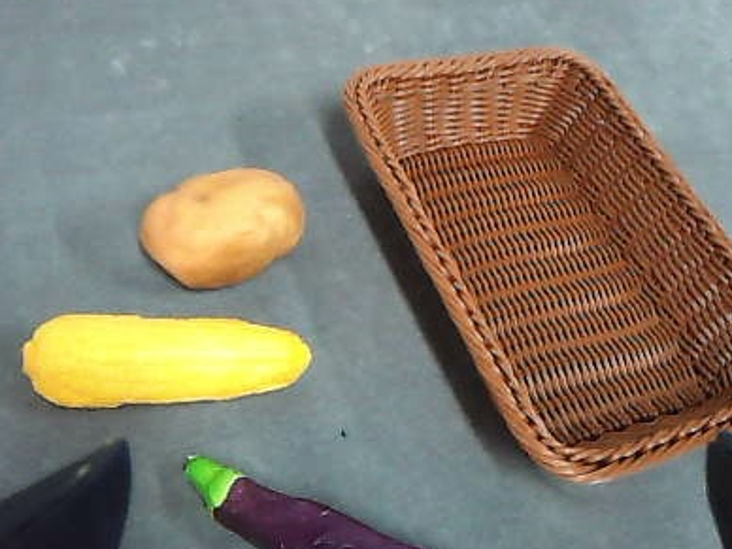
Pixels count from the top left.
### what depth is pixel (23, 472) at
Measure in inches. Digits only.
16.1

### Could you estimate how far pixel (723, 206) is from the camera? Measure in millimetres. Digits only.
624

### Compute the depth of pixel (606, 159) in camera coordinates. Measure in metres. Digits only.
0.575

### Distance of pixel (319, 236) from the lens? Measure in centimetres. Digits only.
53.2

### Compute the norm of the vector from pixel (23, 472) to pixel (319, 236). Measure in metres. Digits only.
0.213

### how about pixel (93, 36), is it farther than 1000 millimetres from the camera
no

